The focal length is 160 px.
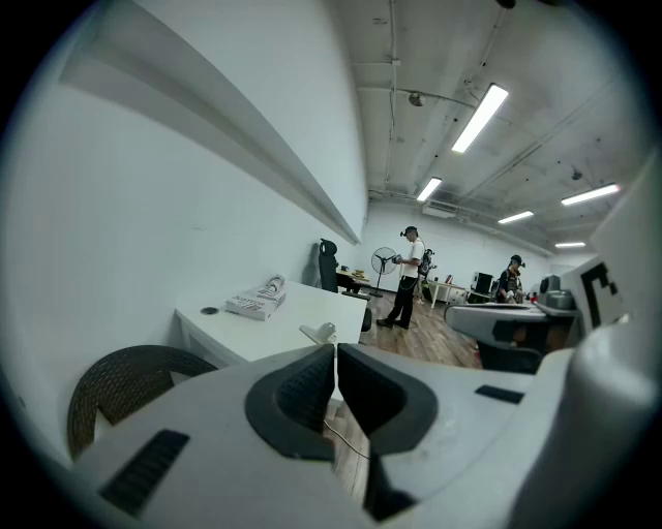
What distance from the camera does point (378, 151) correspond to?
2.736m

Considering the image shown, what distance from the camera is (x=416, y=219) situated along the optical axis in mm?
4670

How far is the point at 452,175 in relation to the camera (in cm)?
289.8

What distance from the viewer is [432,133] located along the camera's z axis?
6.452ft

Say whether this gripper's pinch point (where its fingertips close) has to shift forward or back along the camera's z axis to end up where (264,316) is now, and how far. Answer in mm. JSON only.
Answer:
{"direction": "forward", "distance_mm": 399}

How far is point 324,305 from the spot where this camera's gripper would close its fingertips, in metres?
0.718

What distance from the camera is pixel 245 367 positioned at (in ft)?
0.225

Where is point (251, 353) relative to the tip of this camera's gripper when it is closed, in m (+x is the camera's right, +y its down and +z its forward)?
(-0.209, 0.171, 0.226)

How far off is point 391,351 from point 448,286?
3299 millimetres

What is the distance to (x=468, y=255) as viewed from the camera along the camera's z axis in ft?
13.788

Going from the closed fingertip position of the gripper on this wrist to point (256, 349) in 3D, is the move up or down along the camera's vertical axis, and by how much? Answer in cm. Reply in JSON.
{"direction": "down", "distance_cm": 17.0}

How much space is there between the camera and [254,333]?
430 mm

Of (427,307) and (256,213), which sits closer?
(256,213)

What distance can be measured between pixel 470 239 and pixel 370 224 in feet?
11.357

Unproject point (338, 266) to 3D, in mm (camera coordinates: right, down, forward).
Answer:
(126, 25, 2859)

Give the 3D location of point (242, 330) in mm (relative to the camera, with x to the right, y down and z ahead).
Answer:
(-277, 204, 426)

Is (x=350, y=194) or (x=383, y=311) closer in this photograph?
(x=350, y=194)

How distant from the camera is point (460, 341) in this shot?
79.94 inches

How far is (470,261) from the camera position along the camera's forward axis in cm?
418.0

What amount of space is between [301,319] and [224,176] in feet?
2.174

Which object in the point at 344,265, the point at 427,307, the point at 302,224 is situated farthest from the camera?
the point at 427,307

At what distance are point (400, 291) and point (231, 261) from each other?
243.9cm

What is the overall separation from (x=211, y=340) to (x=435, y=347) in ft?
8.328

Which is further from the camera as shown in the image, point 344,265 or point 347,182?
point 344,265

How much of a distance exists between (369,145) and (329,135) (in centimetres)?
223.4

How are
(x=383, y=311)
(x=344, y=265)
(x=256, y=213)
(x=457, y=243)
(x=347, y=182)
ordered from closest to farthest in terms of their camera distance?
1. (x=256, y=213)
2. (x=347, y=182)
3. (x=383, y=311)
4. (x=344, y=265)
5. (x=457, y=243)

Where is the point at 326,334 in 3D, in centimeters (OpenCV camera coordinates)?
(-1.9, 23.4, 49.8)
